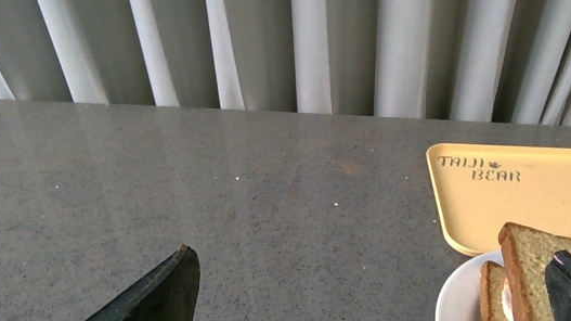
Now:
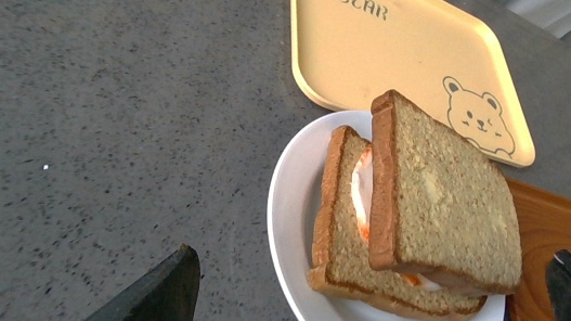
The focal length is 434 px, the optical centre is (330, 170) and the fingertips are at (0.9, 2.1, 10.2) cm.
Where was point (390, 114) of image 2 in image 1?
[509, 239]
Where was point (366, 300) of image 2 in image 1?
out of view
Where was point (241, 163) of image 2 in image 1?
[417, 308]
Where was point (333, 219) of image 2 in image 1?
out of view
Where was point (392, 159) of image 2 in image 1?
[517, 269]
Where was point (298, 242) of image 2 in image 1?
out of view
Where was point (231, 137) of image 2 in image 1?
[407, 292]
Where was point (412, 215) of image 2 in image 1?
[545, 306]
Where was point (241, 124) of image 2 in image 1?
[412, 282]
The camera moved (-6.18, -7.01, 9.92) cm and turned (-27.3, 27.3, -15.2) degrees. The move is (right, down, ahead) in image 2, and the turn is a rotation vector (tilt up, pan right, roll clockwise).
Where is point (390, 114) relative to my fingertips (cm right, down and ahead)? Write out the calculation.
In image 1: (509, 239)
Lens distortion: small
Corrected for the turn = (509, 239) rotated by (27.3, -27.3, 15.2) degrees = (298, 44)
Shift in x = 298 - 390 = -92 px
Pixels from centre = 298 - 330 = -32 px
Depth = (focal length × move right - pixels from centre × move ahead) / shift = (434 × (-6.18) - (-32) × 9.92) / (-92) = (-2682.12 - (-317.44)) / (-92) = -2364.68 / (-92) = 25.7 cm
Right of the camera = (x - centre x) × depth / focal length = (390 - 330) × 25.7 / 434 = 3.6 cm
Down from the camera = (y - centre y) × depth / focal length = (114 - 170) × 25.7 / 434 = -3.3 cm
Offset = (right, down, depth) - fingertips = (3.6, -3.3, 25.7) - (0.9, 2.1, 10.2) = (2.7, -5.4, 15.5) cm
If I closed now, would that point be between the fingertips? no
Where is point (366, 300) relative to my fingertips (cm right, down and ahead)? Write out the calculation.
In image 1: out of view, so can't triangulate
Estimated depth ≈ 26.0 cm
Right of the camera = (x - centre x) × depth / focal length = (366 - 330) × 26.0 / 434 = 2.2 cm
Down from the camera = (y - centre y) × depth / focal length = (300 - 170) × 26.0 / 434 = 7.8 cm
Offset = (right, down, depth) - fingertips = (2.2, 7.8, 26.0) - (0.9, 2.1, 10.2) = (1.3, 5.7, 15.8) cm
If I closed now, would that point be between the fingertips? no
